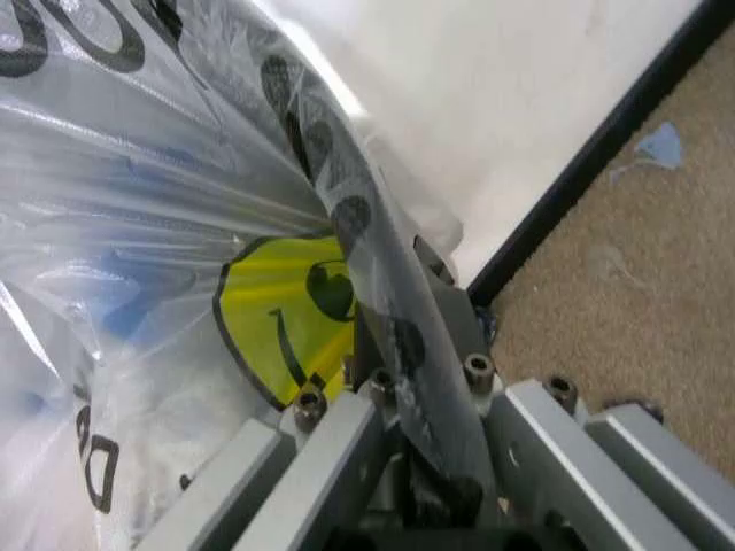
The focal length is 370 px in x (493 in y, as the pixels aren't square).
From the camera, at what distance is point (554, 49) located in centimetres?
40.5

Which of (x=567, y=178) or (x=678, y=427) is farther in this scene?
(x=567, y=178)

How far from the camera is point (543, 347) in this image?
495 mm

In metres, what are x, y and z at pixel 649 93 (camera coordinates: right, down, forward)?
(0.356, -0.173, 0.458)

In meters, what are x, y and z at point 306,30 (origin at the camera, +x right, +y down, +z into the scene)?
(-0.053, -0.170, 0.340)

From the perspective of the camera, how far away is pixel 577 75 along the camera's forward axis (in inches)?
16.84

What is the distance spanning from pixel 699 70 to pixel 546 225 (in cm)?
21.6

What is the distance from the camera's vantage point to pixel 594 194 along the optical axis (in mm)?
499

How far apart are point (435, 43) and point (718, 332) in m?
0.359

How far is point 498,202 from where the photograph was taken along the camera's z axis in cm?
48.9

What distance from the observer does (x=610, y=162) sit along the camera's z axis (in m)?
0.494

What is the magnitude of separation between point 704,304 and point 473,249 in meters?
0.249

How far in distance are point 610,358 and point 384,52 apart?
367 millimetres

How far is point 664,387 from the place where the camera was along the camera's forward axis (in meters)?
0.390

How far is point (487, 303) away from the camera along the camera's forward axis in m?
0.563
